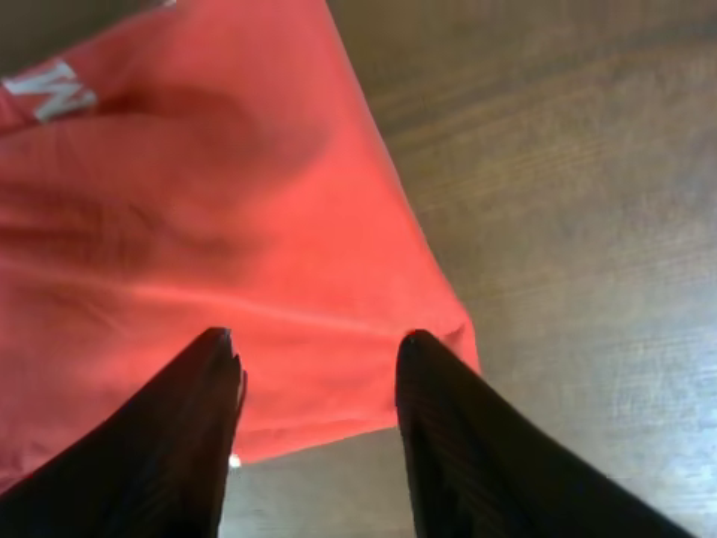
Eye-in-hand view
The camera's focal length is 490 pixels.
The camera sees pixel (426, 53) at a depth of 22 cm.
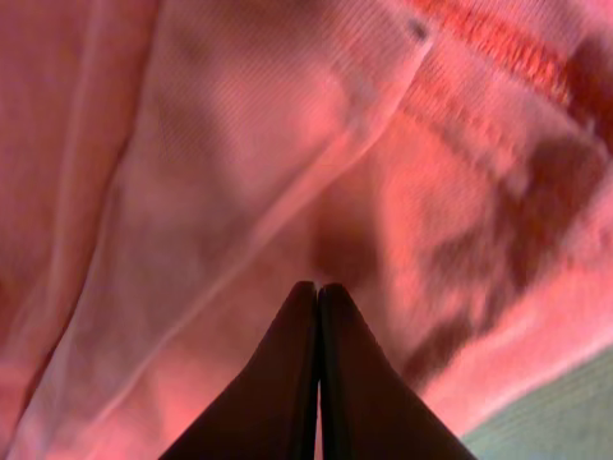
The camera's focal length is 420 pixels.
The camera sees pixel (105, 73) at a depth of 11 cm.
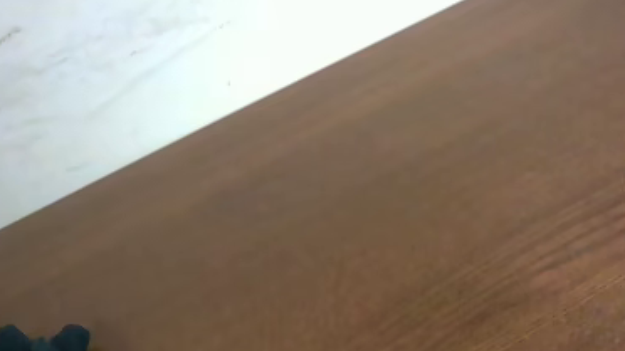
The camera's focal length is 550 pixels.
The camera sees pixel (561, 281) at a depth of 30 cm.
